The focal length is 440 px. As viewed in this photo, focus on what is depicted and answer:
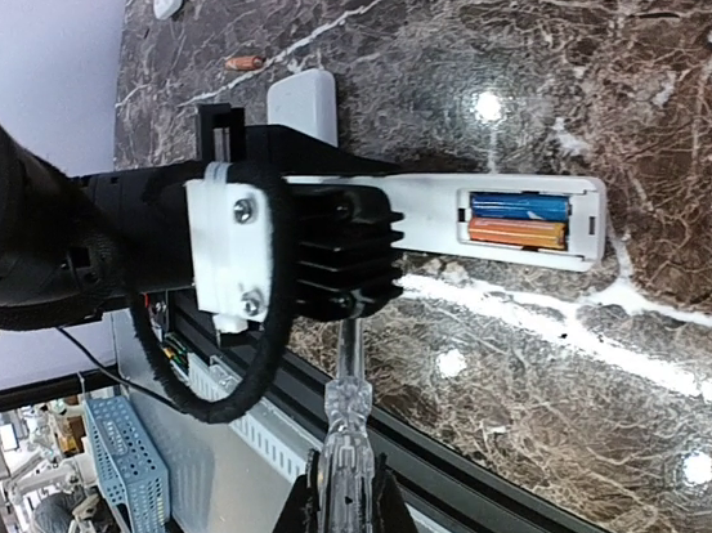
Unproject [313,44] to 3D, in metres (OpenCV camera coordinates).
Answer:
(-0.027, -0.145, 0.262)

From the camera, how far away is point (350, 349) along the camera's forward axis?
0.114m

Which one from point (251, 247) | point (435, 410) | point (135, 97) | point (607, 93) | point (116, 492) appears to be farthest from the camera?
point (116, 492)

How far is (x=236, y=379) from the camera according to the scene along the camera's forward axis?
0.380m

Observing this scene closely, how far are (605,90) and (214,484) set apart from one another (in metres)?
0.546

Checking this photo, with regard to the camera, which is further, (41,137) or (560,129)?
(41,137)

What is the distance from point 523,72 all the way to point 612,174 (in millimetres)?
59

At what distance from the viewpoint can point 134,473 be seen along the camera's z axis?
57.5cm

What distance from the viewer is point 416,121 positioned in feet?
0.715

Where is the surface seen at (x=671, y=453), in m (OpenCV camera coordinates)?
(0.136, 0.080, 0.144)

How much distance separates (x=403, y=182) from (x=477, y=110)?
1.95 inches

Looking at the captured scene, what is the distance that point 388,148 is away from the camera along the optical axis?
9.20 inches

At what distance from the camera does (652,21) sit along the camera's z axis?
129mm

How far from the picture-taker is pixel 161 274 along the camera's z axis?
0.160 meters

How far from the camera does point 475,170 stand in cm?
19.8

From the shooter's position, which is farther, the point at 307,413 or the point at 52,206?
the point at 307,413

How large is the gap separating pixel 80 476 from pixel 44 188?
1.344 metres

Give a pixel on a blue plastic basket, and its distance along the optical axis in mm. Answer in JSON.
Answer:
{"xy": [129, 453], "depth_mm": 600}
